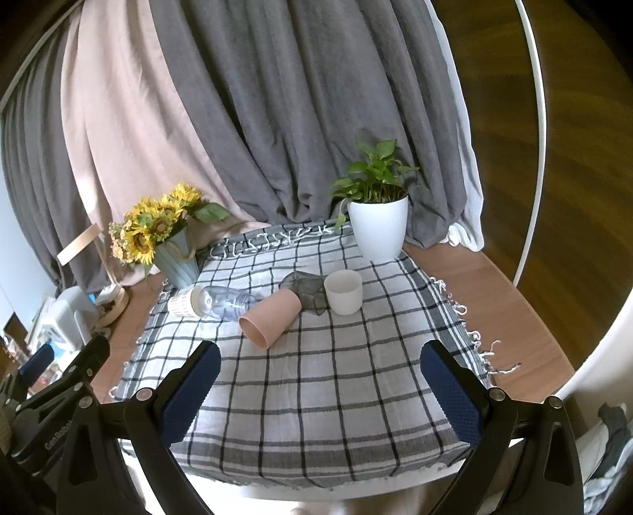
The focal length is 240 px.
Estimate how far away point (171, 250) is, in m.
0.540
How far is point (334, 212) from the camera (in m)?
0.690
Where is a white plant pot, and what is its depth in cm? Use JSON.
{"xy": [378, 222], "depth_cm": 48.7}
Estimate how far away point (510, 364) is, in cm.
28.2
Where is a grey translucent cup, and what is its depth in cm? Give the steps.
Location: (307, 289)
Endpoints: (301, 307), (310, 273)
Size in pixels = √((310 - 301)² + (307 - 273)²) = 35 px
Real size ≈ 6.9 cm
Depth = focal length × real size / size in pixels = 240 × 6.9 / 35 = 47.3 cm
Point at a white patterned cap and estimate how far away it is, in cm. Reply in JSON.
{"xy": [184, 303], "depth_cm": 47.0}
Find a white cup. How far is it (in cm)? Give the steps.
Location: (343, 291)
Endpoints: (342, 269), (345, 315)
Size in pixels = √((345 - 342)² + (315 - 269)²) = 46 px
Real size ≈ 8.5 cm
Depth = focal length × real size / size in pixels = 240 × 8.5 / 46 = 44.3 cm
